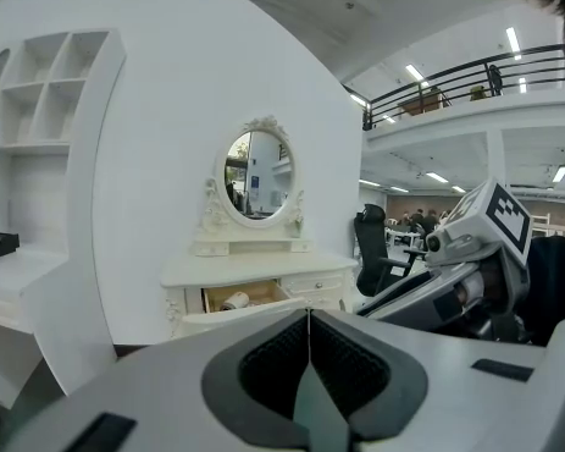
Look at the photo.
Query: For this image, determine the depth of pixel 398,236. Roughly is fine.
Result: 5.1 metres
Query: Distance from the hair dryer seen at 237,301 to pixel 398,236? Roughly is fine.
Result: 5.8 metres
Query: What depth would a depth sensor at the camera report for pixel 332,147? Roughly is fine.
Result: 1.3 metres
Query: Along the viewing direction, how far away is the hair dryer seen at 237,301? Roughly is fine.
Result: 0.7 metres
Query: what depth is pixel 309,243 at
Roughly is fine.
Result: 1.2 metres
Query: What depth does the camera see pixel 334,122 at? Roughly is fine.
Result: 1.3 metres
